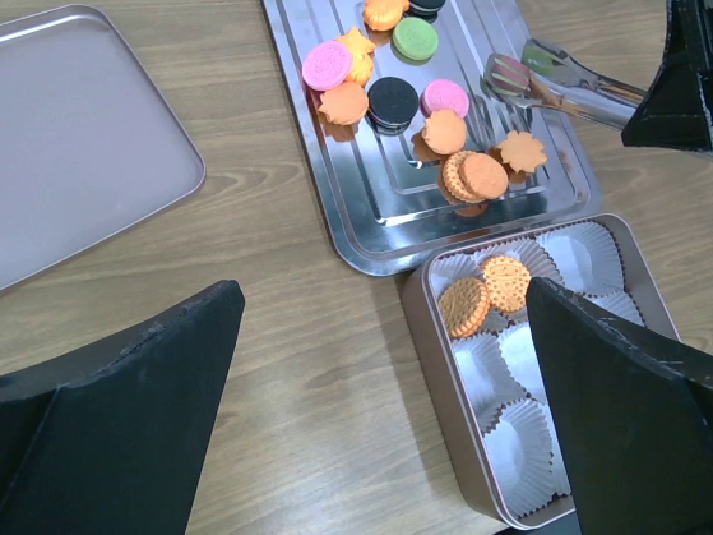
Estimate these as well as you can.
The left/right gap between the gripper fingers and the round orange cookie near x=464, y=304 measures 5.8 centimetres to the right.
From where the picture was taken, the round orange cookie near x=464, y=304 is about 36.5 centimetres away.
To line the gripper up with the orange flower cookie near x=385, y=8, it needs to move 0.1 centimetres to the right.
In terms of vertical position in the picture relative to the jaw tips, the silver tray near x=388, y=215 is further up.
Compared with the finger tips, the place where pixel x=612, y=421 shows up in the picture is lower.
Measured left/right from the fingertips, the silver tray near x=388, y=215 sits 0.3 centimetres to the right.
